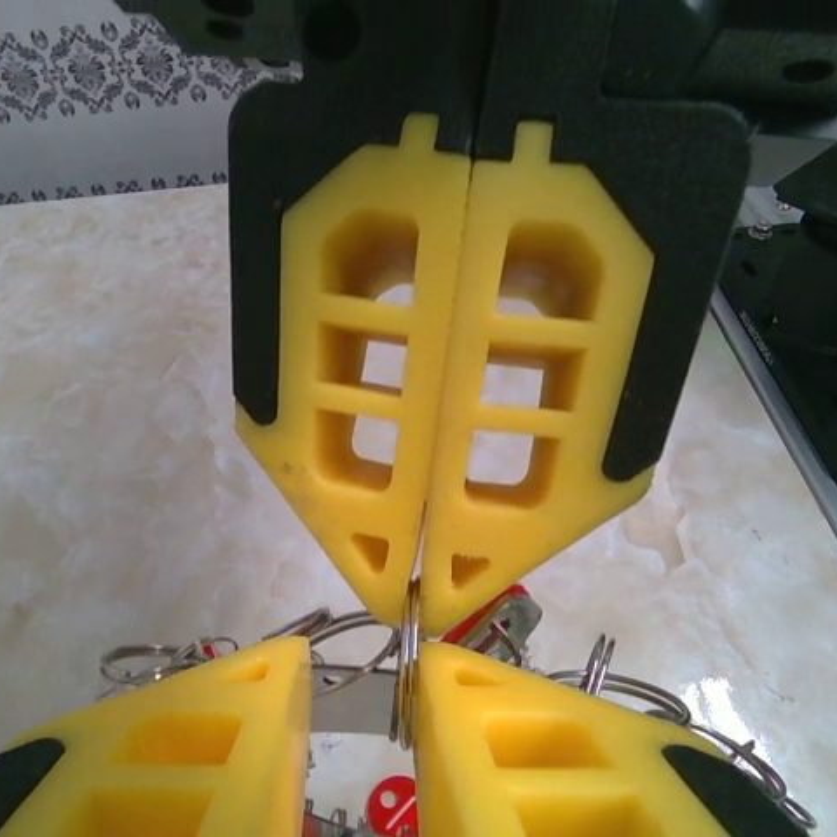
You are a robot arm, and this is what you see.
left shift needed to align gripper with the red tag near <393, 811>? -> nope
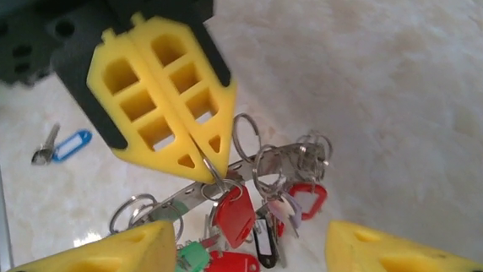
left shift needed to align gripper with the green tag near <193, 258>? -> yep
